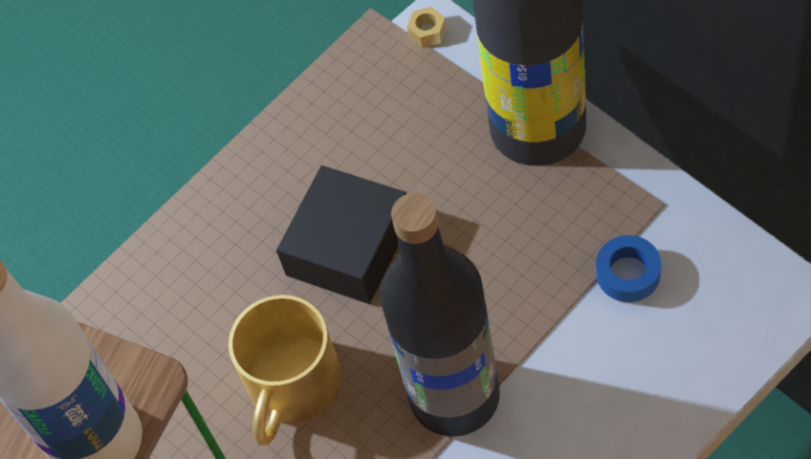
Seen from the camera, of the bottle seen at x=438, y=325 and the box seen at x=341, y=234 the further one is the box.
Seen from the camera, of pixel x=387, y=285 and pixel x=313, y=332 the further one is pixel x=313, y=332.
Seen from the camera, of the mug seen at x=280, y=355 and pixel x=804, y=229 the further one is pixel x=804, y=229.
